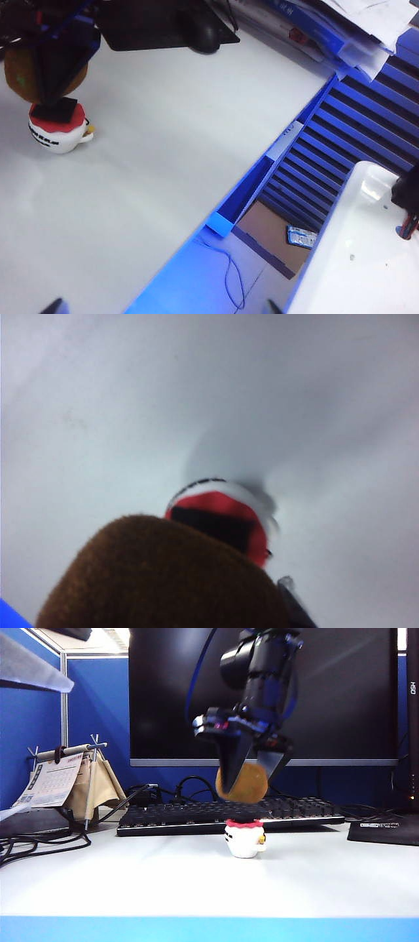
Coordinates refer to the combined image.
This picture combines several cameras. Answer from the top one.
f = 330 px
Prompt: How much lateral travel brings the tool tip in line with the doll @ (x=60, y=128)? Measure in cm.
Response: For the doll @ (x=60, y=128): 12 cm left.

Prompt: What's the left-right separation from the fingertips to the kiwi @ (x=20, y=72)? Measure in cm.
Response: 13 cm left, roughly.

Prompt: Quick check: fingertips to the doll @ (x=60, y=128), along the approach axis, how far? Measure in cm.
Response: Around 23 cm to go.

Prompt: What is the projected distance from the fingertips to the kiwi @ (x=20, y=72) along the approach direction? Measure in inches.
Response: 8 in.

